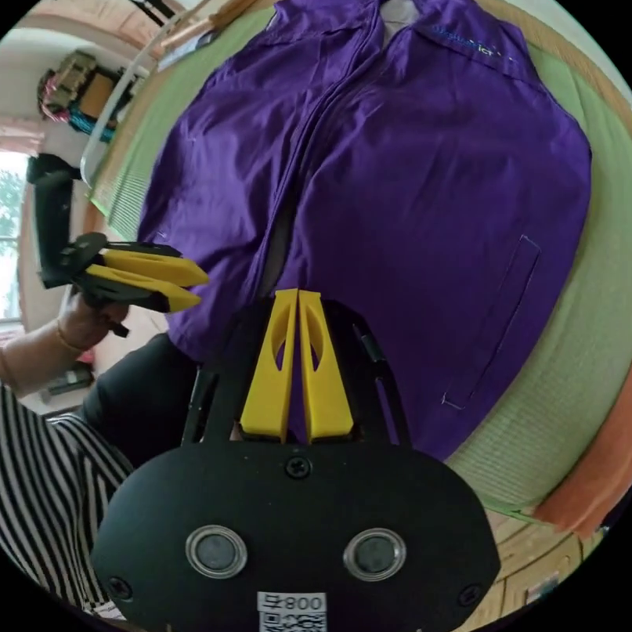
Query: What's the depth of pixel (246, 142) in this frame?
A: 21.7 centimetres B: 38.7 centimetres
Result: A
Query: Looking from the camera, how much further away is pixel (187, 246) than pixel (434, 147)?
A: 12.4 centimetres B: 19.1 centimetres
Result: A
Query: Is pixel (254, 237) nearer to the camera than pixel (403, 180), or the other way round?
A: pixel (403, 180) B: pixel (254, 237)
Result: A
Query: Guess how far pixel (492, 344) is from the lens.
A: 17.9 centimetres B: 38.0 centimetres
Result: A
